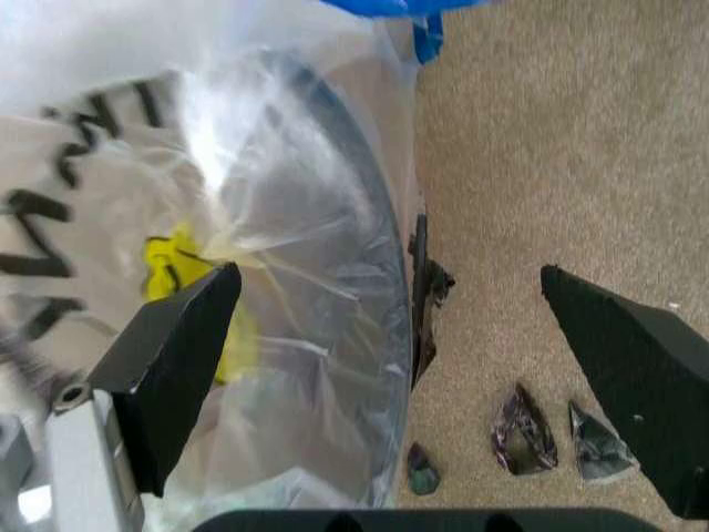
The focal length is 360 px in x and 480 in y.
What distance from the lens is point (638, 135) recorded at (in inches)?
13.60

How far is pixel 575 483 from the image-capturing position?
1.155 feet

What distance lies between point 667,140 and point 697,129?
24 millimetres

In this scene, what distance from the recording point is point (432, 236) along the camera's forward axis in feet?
1.295

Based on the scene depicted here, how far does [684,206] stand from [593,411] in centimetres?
16.9

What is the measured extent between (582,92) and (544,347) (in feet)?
0.647

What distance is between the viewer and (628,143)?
348 mm

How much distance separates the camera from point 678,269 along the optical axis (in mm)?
335

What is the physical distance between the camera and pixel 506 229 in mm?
376

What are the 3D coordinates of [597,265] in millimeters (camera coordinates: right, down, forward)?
(246, -3, 353)

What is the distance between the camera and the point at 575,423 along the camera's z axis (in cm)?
35.2

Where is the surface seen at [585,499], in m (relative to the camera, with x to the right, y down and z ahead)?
(0.233, 0.170, 0.351)

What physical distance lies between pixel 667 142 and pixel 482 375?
244 millimetres

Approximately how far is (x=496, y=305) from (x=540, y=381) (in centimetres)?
7.1

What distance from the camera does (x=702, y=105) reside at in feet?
1.091

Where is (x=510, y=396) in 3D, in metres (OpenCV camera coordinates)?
(0.166, 0.098, 0.370)

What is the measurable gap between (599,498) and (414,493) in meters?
0.180

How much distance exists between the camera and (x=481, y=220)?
38.2 cm
